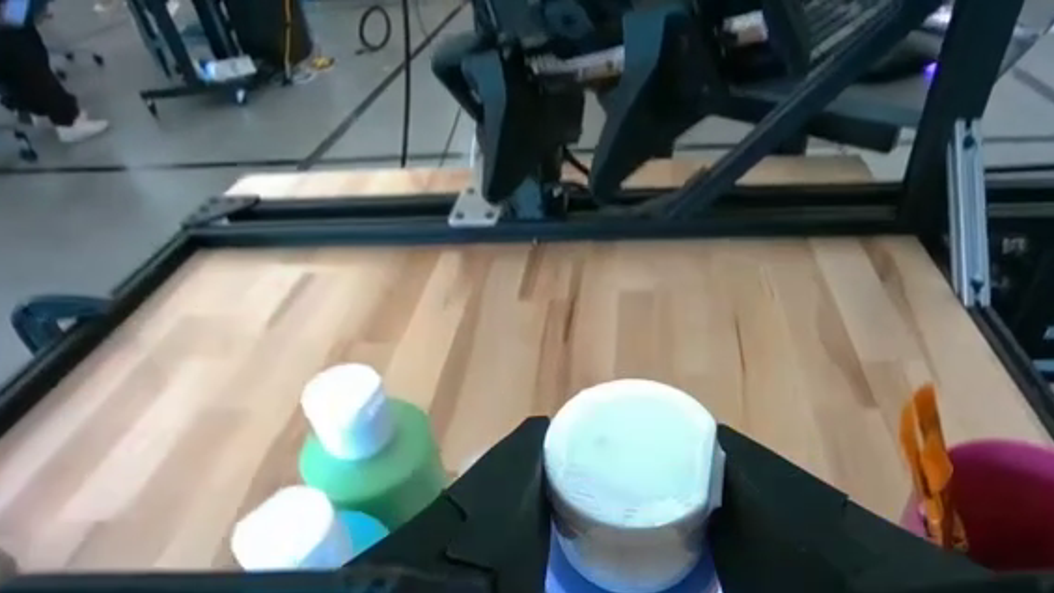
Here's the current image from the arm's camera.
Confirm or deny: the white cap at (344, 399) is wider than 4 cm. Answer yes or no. no
